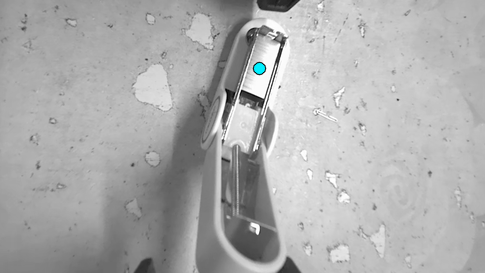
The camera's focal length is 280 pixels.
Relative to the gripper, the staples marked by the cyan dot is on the right.
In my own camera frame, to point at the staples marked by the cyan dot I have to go up.
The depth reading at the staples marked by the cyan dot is 5 in.
